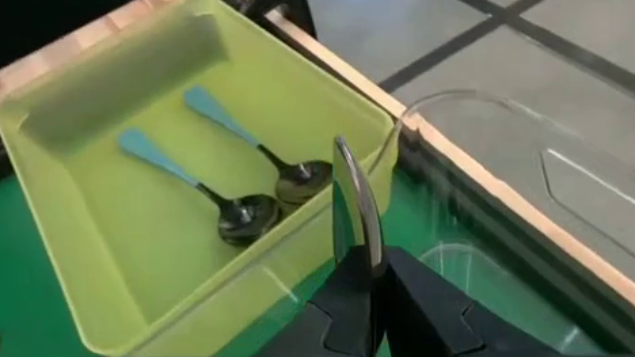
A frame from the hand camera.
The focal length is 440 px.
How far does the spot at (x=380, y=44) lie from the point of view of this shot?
About 68.3 inches

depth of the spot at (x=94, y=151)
About 15.1 inches

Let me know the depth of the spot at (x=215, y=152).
About 13.8 inches

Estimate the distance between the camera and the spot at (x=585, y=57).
About 56.5 inches

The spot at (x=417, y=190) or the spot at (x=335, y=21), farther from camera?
The spot at (x=335, y=21)

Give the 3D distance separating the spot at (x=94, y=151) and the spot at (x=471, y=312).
About 15.1 inches

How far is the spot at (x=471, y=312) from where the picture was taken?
About 2.7 inches

